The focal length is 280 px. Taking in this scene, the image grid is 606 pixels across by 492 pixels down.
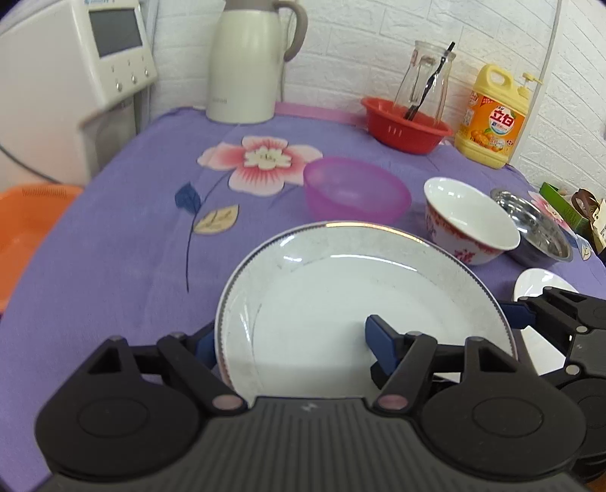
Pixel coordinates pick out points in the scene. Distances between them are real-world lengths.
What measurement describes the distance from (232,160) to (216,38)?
244 millimetres

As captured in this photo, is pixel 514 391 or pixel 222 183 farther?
pixel 222 183

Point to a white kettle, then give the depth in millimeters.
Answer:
(246,64), 364 millimeters

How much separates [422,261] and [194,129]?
384 millimetres

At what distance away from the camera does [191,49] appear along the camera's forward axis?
1.386ft

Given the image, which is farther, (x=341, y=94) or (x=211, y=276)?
(x=341, y=94)

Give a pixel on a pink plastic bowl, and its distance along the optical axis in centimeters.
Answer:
(356, 189), 28.3 centimeters

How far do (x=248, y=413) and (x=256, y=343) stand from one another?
83 millimetres

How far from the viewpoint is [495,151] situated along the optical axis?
0.508m

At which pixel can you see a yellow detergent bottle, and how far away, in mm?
(492, 117), 460 mm

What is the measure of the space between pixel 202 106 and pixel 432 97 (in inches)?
17.36

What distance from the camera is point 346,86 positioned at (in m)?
0.518

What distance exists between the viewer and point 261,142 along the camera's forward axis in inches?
14.66

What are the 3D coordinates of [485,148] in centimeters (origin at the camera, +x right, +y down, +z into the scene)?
(38.3, -22.7, 51.0)

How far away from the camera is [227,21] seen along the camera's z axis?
0.319 meters

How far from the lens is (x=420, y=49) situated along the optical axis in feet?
1.138

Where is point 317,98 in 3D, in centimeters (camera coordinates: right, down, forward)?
(1.2, -32.3, 53.4)

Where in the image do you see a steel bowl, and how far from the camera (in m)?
[537, 231], 0.295 m

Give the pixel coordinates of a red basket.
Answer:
(405, 128)

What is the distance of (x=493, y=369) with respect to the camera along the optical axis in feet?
0.245

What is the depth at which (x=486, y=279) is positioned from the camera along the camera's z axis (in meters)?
0.244

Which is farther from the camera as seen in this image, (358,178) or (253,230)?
(358,178)
